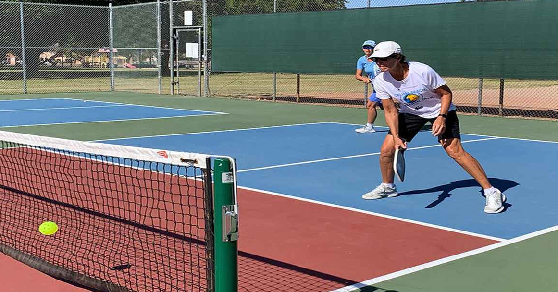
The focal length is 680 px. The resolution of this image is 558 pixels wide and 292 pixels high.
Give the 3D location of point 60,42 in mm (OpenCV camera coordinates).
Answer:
(-9441, -4472, 29238)

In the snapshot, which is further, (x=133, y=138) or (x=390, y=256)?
(x=133, y=138)

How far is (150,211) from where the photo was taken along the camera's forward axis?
19.8ft

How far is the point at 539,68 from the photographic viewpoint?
551 inches

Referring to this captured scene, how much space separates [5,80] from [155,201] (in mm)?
27354

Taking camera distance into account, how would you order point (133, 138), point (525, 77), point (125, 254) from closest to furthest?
point (125, 254), point (133, 138), point (525, 77)

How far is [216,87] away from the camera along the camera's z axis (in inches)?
1103

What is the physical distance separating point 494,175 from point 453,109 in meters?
2.07

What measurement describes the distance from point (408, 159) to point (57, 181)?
4.56 m

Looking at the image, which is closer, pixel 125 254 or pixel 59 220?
pixel 125 254

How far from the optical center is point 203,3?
20.1 meters

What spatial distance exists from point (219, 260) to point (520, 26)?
12530 millimetres

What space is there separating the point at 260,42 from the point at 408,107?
521 inches

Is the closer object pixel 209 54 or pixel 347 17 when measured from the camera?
pixel 347 17

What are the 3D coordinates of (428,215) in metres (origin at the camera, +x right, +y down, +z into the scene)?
(1.33, 0.62, 6.01)

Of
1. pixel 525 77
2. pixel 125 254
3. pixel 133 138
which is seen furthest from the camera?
pixel 525 77

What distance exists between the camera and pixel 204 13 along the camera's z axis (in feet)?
65.6

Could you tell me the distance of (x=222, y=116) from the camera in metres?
15.0

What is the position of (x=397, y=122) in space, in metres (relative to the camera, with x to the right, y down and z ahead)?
(1.10, -0.22, 6.30)

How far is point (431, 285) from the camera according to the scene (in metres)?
4.17

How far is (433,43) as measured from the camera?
15475 mm

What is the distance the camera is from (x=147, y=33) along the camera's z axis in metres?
22.9

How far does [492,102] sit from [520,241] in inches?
629
